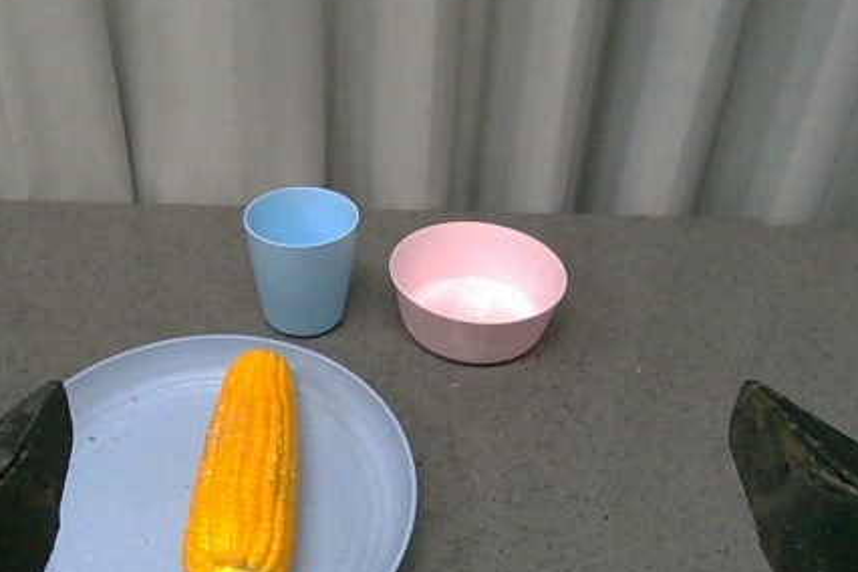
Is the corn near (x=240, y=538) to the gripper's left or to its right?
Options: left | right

left

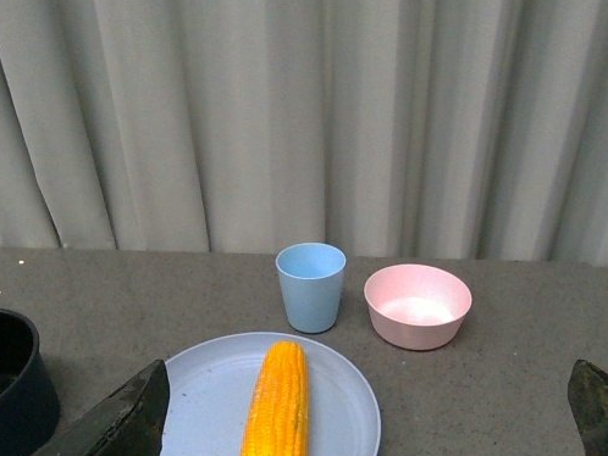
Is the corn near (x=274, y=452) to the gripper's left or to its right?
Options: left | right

left

